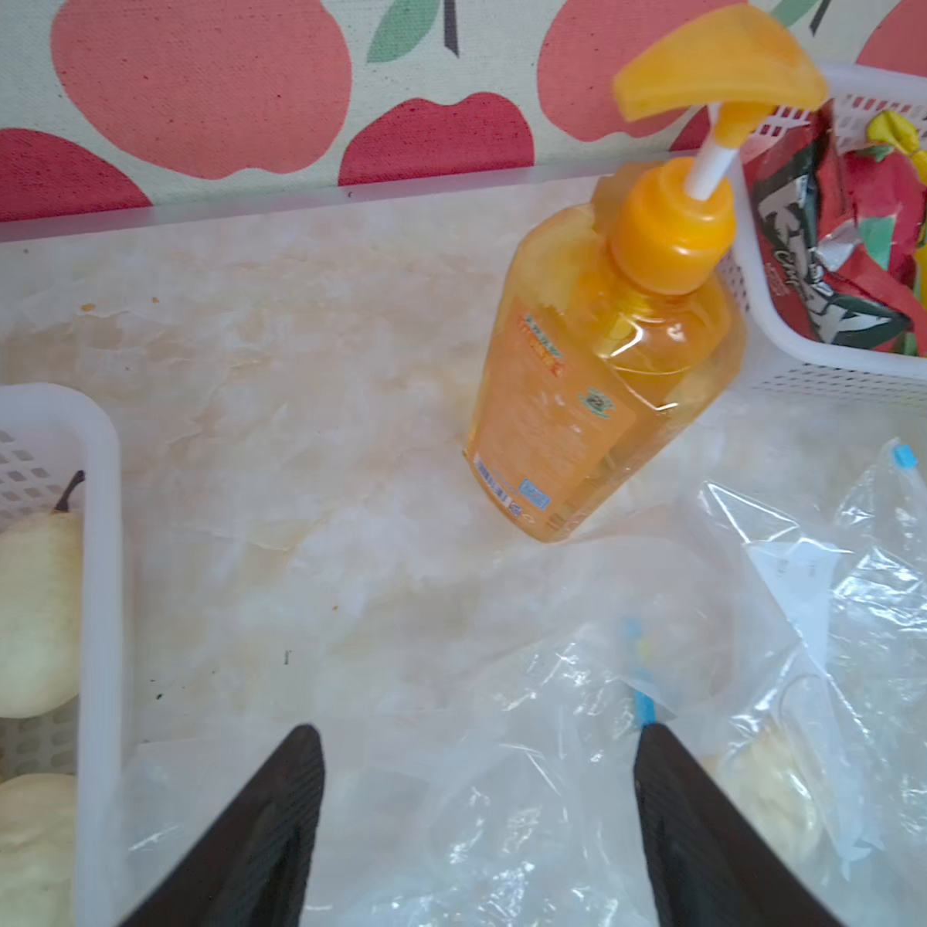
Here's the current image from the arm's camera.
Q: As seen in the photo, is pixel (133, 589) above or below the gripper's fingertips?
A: Pixel (133, 589) appears above the gripper's fingertips in the photo.
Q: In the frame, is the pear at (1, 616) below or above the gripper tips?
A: In the frame, the pear at (1, 616) is above the gripper tips.
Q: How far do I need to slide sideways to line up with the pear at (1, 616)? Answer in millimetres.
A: For the fingers to line up with the pear at (1, 616), the hand should shift 205 mm left.
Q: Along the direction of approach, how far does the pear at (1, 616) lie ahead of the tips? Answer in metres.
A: Ignoring sideways offset, the pear at (1, 616) is ahead of the fingertips along the tool axis by 0.105 m.
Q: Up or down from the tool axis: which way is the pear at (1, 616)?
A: To aim directly at the pear at (1, 616), the end effector must shift, in its own frame, down.
